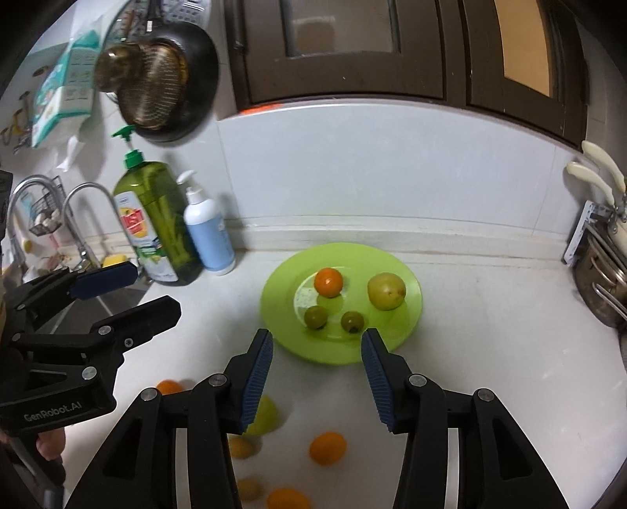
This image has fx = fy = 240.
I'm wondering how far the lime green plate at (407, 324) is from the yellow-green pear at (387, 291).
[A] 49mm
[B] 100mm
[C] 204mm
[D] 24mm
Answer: [A] 49mm
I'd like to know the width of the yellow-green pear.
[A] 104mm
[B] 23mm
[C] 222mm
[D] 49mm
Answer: [D] 49mm
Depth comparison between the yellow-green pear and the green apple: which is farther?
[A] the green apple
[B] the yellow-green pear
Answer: [B] the yellow-green pear
